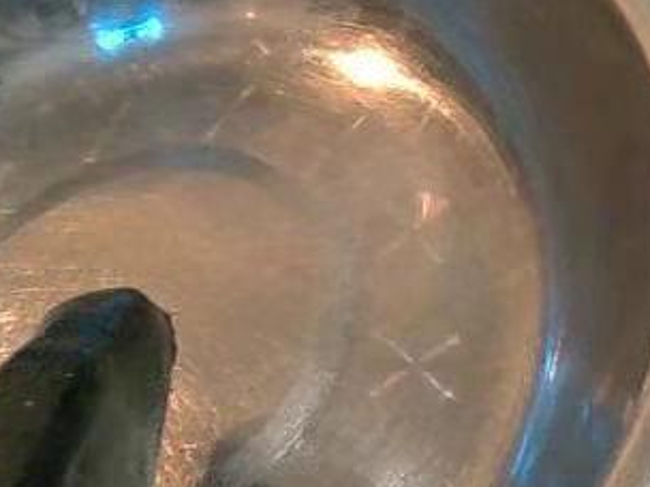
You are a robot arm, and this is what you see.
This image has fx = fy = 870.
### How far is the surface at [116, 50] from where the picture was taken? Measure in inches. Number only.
7

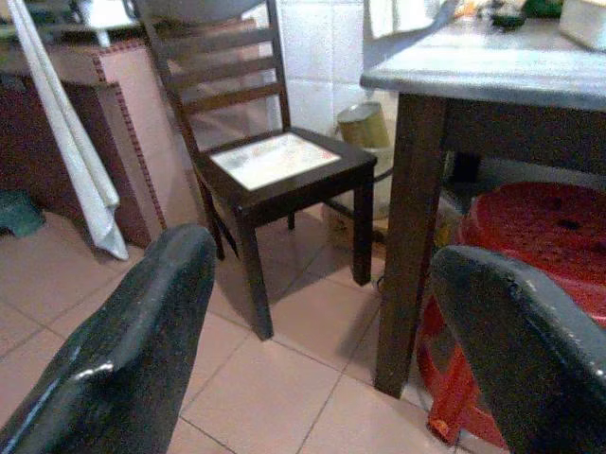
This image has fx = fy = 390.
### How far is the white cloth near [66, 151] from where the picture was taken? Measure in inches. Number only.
42

